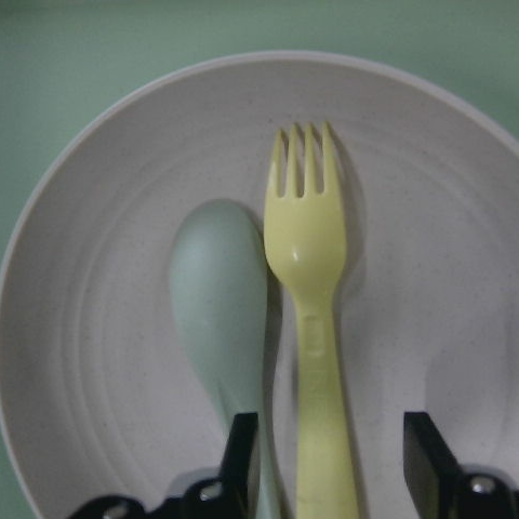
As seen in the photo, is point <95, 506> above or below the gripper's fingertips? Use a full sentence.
Point <95, 506> appears below the gripper's fingertips in the photo.
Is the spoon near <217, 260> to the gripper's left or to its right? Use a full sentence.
With respect to the fingers, the spoon near <217, 260> is located on the left.
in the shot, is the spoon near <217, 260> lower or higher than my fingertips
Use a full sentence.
In the shot, the spoon near <217, 260> appears higher than the fingertips.
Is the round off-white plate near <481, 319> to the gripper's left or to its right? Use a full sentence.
With respect to the fingers, the round off-white plate near <481, 319> is located on the right.
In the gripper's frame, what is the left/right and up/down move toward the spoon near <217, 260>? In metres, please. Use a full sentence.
The sideways and vertical offset from the gripper's axis to the spoon near <217, 260> is 0.04 m to the left and 0.06 m up.
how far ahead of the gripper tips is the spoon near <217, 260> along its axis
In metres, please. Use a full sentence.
Along the tool axis, the spoon near <217, 260> sits beyond the tool tip by 0.01 m.
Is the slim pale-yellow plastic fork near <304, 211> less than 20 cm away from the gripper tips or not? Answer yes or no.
Yes.
